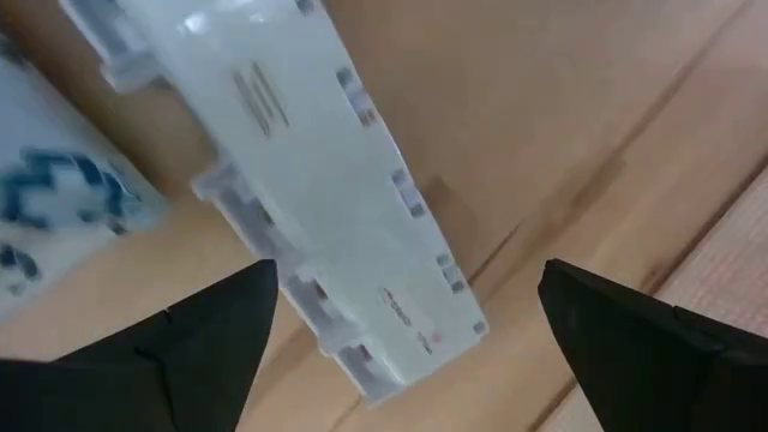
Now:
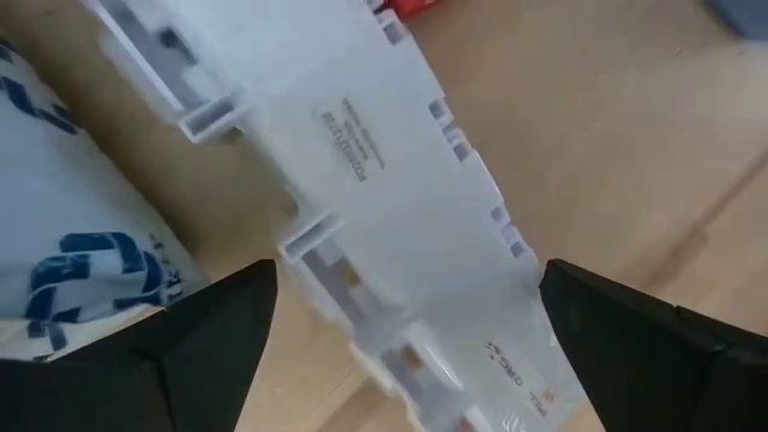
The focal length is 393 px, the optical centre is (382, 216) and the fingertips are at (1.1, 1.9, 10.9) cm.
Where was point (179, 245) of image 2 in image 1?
[138, 173]
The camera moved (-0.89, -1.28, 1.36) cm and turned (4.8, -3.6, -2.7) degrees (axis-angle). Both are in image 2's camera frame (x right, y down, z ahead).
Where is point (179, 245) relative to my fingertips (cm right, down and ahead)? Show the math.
Same point in image 1: (138, 173)
Lens distortion: small
Corrected for the turn = (138, 173) rotated by (-4.8, 3.6, 2.7) degrees = (174, 197)
Parallax in y = 197 − 245 = -48 px
Pixels from centre = 197 − 216 = -19 px
Depth = (focal length × move down − pixels from centre × move ahead) / parallax = (393 × (-1.28) − (-19) × 1.36) / (-48) = (-503.04 − (-25.84)) / (-48) = -477.2 / (-48) = 9.9 cm
Right of the camera = (x − centre x) × depth / focal length = (179 − 382) × 9.9 / 393 = -5.1 cm
Down from the camera = (y − centre y) × depth / focal length = (245 − 216) × 9.9 / 393 = 0.7 cm
Offset = (right, down, depth) − fingertips = (-5.1, 0.7, 9.9) − (1.1, 1.9, 10.9) = (-6.2, -1.2, -1.0) cm
Would the fingertips close on that exact spot? no
